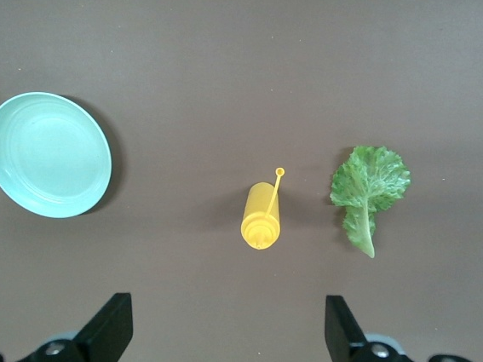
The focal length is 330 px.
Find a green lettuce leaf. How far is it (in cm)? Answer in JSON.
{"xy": [373, 179], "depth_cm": 50.5}
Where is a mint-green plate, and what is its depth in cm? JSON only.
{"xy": [45, 147], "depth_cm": 52.6}
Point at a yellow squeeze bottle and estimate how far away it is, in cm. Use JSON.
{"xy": [261, 213], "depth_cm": 39.7}
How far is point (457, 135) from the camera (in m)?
0.500
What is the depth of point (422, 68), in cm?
47.7
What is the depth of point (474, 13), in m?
0.456
